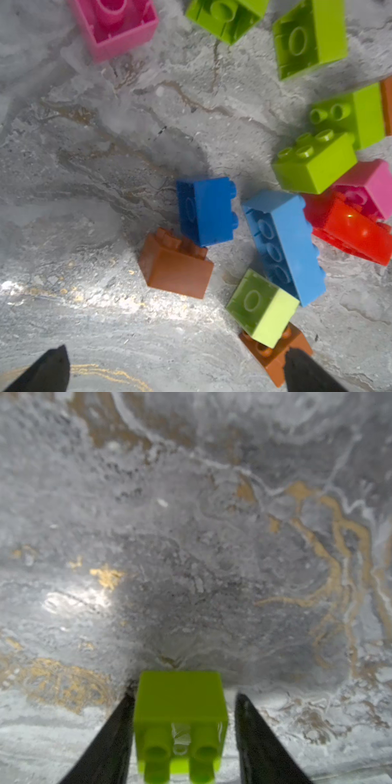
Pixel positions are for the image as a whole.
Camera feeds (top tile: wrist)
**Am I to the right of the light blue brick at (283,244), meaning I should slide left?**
no

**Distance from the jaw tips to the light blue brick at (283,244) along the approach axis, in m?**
about 0.063 m

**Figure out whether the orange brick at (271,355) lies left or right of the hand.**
right

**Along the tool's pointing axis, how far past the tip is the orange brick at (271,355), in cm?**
about 4.6 cm

